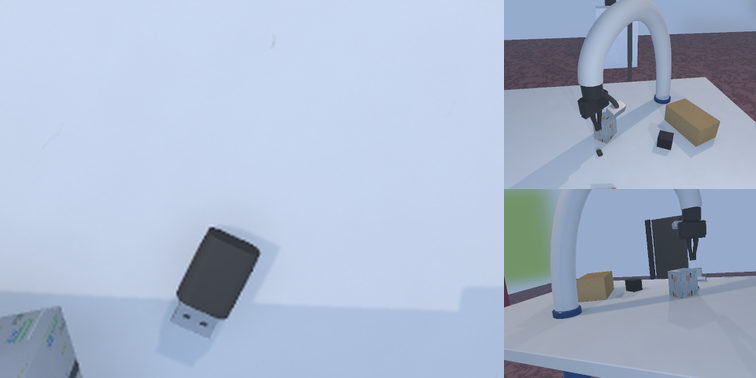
1. distance the point at (207, 126) and the plug located at (213, 281)
Measure in centimeters. Say it as you would aloud.
Five centimetres
2. Checking: how far is the plug located at (213, 281) from my camera right now? Measure in centimeters. Say it as you would aloud.
Twenty-four centimetres
3. What is the depth value of the point at (49, 77)? Measure in centimeters. Say it as you would aloud.
Twenty-three centimetres
4. Camera distance of the point at (207, 126)? Measure in centimeters. Say it as you would aloud.
Twenty-four centimetres
5. How far away does the point at (9, 88) sit from the point where this was shot? Measure in centimeters. Say it as you would aloud.
Twenty-three centimetres
6. Camera-to-point at (424, 166) range? Measure in centimeters. Say it as you would aloud.
Twenty-four centimetres
